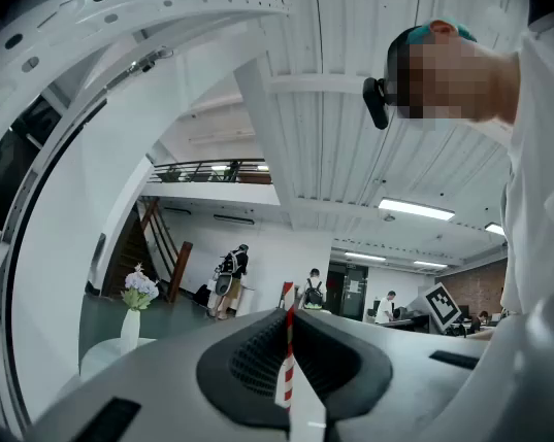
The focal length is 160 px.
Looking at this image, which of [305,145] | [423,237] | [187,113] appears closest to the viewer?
[305,145]

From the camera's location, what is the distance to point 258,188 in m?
3.180

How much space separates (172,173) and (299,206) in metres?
4.309

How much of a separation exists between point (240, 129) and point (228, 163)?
221.3cm

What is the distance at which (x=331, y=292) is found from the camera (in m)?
5.241

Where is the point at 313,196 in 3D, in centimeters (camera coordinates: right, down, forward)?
(65.7, -46.1, 281.1)

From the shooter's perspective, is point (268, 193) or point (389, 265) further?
point (389, 265)

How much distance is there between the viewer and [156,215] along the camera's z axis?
3732 mm

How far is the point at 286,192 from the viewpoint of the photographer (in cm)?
250.1

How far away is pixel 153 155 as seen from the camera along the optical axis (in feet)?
16.081

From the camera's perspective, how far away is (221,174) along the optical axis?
13.303 ft

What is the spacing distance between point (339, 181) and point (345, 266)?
14.215 feet

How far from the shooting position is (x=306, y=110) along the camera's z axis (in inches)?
57.50

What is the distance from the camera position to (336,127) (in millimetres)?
1531

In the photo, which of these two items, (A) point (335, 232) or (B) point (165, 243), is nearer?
(B) point (165, 243)

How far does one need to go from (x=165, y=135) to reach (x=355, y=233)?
7.391 m

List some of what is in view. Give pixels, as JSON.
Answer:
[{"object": "straw", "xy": [289, 360]}]

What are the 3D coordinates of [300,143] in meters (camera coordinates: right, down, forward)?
(0.289, -0.988, 1.880)
